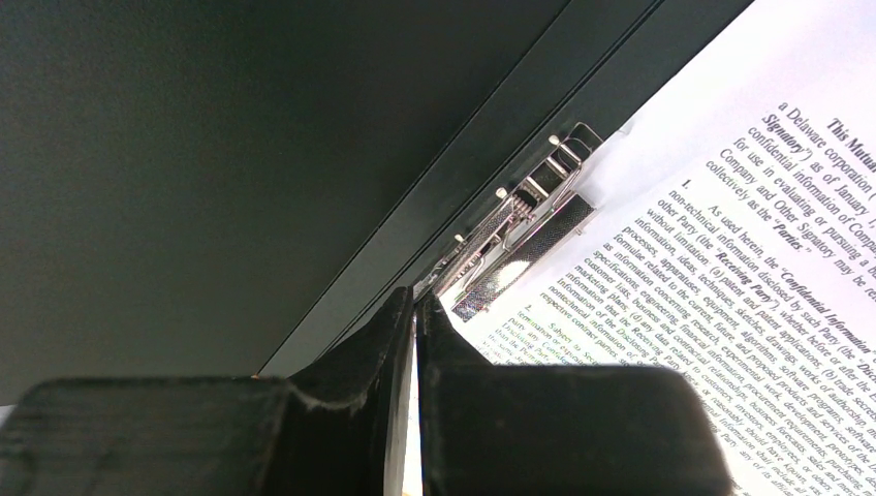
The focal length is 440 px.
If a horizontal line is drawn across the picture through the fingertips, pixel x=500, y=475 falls below it.
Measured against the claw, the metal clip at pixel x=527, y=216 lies right.
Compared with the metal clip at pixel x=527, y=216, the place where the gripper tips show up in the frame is lower.
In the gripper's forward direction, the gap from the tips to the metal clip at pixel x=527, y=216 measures 2.6 cm.
